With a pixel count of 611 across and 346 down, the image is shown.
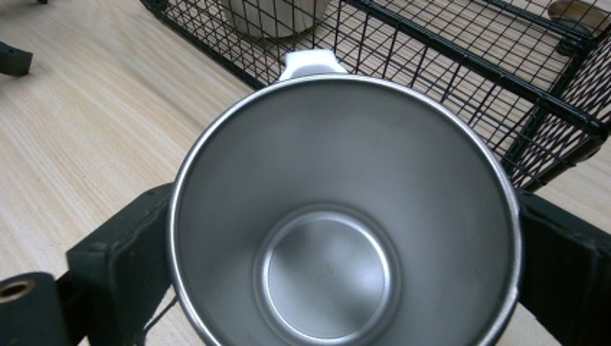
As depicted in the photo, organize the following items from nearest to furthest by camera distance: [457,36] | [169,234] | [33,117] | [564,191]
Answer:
1. [169,234]
2. [564,191]
3. [33,117]
4. [457,36]

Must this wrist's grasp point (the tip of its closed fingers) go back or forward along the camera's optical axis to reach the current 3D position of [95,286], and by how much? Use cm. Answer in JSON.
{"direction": "back", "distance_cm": 5.8}

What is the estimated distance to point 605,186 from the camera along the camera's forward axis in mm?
189

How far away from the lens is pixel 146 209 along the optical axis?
0.225 feet

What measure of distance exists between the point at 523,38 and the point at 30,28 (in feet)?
1.370

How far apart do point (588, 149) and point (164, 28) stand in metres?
0.295

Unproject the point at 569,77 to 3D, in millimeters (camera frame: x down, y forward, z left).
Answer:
(-69, 224, -191)

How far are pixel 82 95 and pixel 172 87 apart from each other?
0.219 ft

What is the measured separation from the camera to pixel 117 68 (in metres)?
0.246

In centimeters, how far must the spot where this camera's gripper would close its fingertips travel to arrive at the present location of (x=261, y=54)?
17.5

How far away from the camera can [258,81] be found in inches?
9.03

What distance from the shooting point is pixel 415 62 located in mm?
240

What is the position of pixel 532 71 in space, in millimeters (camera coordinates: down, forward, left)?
(-77, 235, -172)

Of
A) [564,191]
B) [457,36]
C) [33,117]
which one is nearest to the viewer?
[564,191]

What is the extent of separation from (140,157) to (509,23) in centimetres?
30.3

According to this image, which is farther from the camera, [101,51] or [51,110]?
[101,51]

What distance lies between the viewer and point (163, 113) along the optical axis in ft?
0.733

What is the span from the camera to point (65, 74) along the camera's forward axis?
245 millimetres

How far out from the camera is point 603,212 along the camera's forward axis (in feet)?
0.597

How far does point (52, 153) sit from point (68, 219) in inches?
2.15

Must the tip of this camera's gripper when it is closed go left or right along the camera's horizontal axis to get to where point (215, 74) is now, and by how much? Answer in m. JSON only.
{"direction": "left", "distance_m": 0.078}

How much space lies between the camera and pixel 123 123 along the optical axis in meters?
0.220

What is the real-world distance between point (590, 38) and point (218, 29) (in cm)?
29.4

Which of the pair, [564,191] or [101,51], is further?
[101,51]

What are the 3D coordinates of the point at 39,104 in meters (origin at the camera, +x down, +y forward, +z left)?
(-0.050, 0.230, 0.196)

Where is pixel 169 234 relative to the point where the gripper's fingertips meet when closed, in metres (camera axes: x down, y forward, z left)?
(0.007, -0.042, 0.039)

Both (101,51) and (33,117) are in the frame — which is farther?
(101,51)
